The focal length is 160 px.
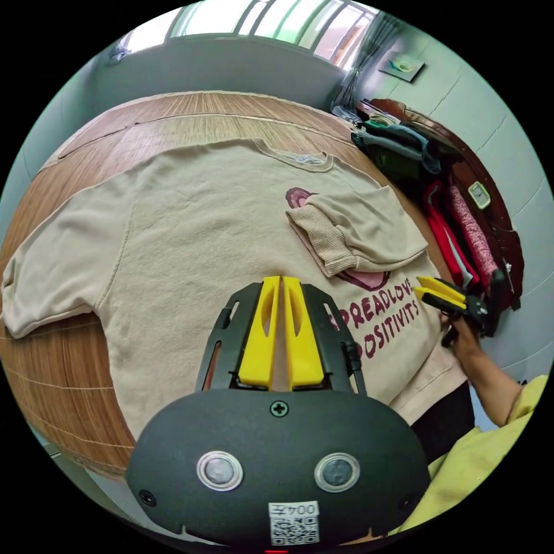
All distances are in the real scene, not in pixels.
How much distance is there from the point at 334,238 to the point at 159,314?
0.840 ft

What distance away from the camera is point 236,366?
0.07m

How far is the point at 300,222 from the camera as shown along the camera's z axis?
0.764 ft

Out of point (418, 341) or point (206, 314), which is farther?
point (418, 341)

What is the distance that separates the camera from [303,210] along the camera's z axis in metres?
0.24

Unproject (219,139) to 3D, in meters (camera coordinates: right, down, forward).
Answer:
(-0.146, -0.347, 0.294)

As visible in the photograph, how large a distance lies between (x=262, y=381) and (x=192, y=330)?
118 mm

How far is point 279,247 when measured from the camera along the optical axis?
0.22m

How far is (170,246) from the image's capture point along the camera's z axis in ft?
0.56

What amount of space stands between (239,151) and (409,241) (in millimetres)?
500

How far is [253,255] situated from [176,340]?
130mm

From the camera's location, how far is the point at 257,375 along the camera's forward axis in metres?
0.06

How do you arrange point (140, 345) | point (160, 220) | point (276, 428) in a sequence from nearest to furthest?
point (276, 428) → point (140, 345) → point (160, 220)

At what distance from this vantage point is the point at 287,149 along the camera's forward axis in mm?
359

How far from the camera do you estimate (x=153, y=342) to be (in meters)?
0.13

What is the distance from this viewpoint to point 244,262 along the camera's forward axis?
194mm

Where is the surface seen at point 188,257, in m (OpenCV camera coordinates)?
(-0.105, -0.029, 0.174)

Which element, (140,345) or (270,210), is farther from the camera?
(270,210)

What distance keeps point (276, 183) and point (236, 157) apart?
0.348ft

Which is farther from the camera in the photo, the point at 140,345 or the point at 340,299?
the point at 340,299

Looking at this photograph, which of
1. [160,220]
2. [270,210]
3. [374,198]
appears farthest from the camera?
[374,198]

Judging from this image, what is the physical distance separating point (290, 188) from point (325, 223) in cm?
10.2

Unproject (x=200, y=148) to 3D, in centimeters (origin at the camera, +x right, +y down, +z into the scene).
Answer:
(-15.9, -27.2, 24.3)
